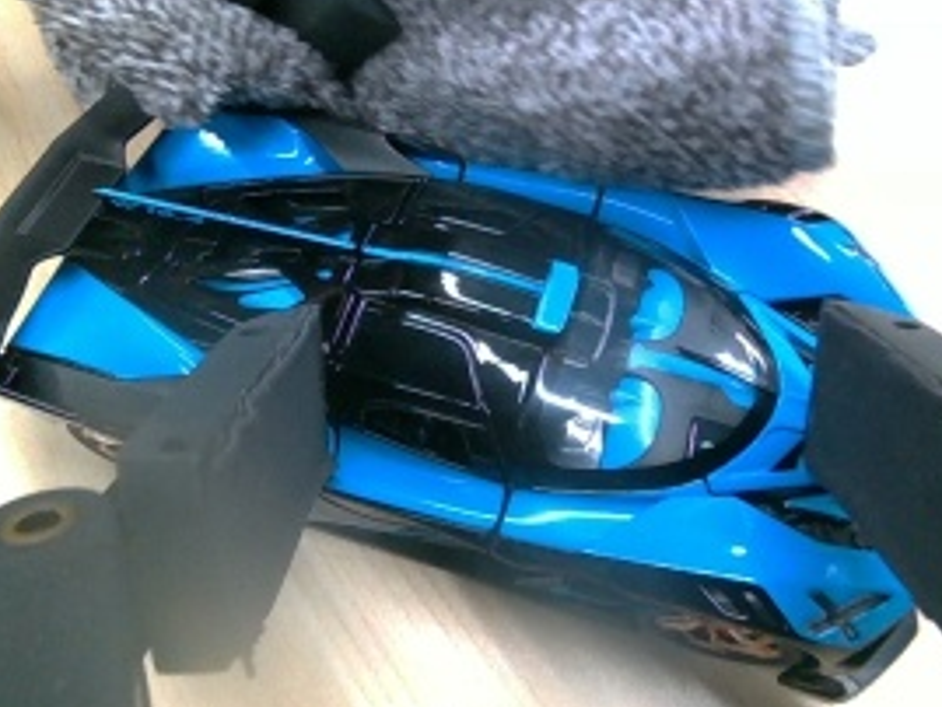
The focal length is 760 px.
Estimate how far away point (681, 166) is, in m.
0.117
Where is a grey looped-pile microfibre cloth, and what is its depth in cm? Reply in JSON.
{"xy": [621, 47], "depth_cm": 11.1}
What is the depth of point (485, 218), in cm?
11.4
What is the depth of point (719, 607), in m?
0.091
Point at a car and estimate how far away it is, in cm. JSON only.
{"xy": [569, 320], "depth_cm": 10.3}
